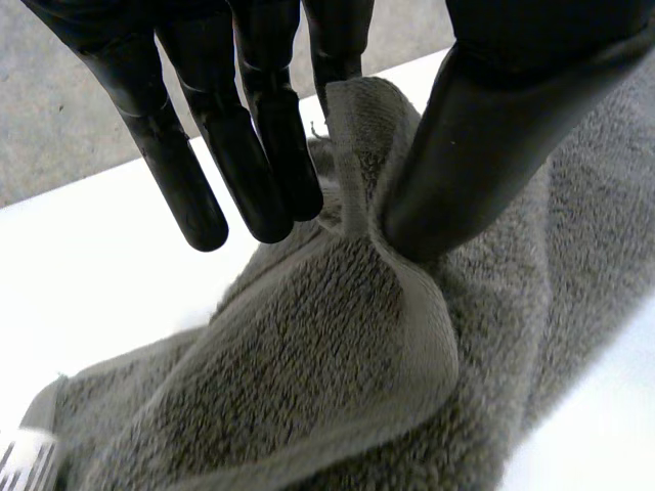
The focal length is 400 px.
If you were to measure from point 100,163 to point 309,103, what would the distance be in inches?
13.27

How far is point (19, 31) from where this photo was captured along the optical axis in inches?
20.26

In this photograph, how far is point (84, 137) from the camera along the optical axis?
1.922 ft

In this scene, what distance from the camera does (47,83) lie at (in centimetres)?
54.5

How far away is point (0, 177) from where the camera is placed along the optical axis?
0.561 m

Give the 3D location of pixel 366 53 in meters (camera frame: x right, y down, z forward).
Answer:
(0.070, -0.354, 0.723)

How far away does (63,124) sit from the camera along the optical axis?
1.870ft

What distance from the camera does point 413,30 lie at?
2.446ft

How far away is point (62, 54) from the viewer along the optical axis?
0.541 metres

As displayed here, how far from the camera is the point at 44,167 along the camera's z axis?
579 mm

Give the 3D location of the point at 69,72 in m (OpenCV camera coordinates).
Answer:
(-0.359, -0.245, 0.550)

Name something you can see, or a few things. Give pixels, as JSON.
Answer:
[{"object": "towel", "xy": [338, 369]}]
